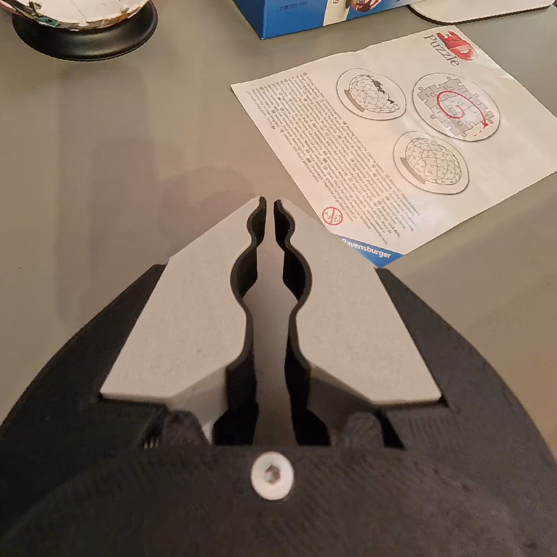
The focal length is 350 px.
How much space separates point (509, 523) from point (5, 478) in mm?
71

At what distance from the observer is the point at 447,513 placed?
0.051 m

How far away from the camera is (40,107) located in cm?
18.8

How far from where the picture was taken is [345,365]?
0.073 metres

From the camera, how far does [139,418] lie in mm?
63

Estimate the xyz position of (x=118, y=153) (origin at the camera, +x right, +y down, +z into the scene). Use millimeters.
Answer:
(-90, -72, 186)

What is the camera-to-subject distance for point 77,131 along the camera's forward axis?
0.187 metres

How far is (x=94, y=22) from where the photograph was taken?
18.2 cm

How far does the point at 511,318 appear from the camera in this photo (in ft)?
0.618

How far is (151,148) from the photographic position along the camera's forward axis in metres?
0.190

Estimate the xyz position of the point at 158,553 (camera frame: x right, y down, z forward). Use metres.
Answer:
(-0.015, 0.033, 0.047)

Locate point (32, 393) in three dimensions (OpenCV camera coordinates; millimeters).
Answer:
(-45, 20, 66)

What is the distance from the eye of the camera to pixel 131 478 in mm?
53
